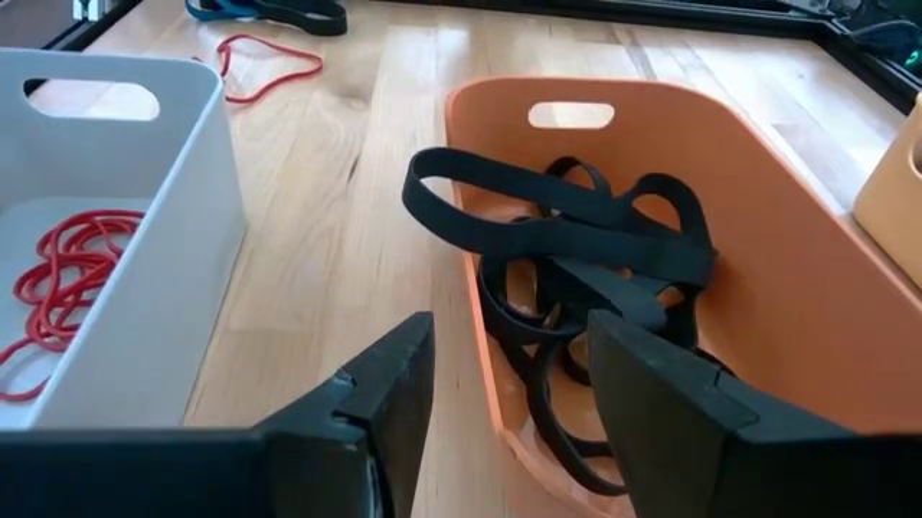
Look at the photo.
Operator: To centre the orange basket at (x=811, y=308), which direction would be productive to pan, right or left?
Robot: Right.
Operator: In normalised coordinates running from -1 at the right edge to +1 at the left edge, is the orange basket at (x=811, y=308)'s horizontal coordinate positive or negative?
Robot: Negative.
Operator: Which image direction, right or left, takes a centred tool away from the white basket at (x=81, y=164)?
Robot: Right.
